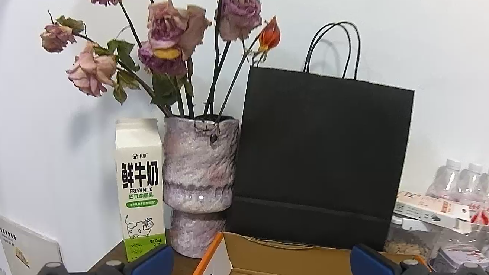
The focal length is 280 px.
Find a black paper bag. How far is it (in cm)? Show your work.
Position in the image: (320, 157)
Edge pixels: (307, 244), (332, 77)
Apparent size = sqrt((332 - 307)**2 + (244 - 77)**2) = 169 px
True size ~ 25.7 cm
Distance from the camera = focal length * true size / apparent size = 280 * 25.7 / 169 = 42.6 cm
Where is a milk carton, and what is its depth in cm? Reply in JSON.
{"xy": [138, 153], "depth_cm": 38.3}
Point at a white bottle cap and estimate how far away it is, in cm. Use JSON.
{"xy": [452, 163], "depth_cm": 44.7}
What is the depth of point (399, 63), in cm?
44.4
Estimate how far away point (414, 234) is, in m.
0.416
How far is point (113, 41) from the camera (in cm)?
35.2
